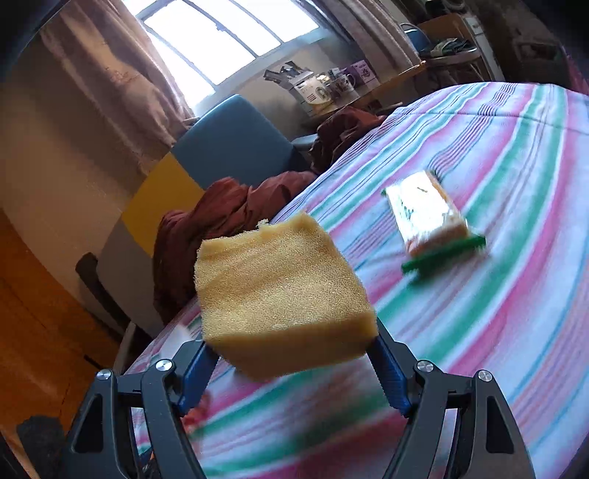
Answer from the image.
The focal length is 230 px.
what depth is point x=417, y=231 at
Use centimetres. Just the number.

13.0

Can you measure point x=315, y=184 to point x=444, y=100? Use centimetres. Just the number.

29.1

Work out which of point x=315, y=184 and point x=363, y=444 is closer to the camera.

point x=363, y=444

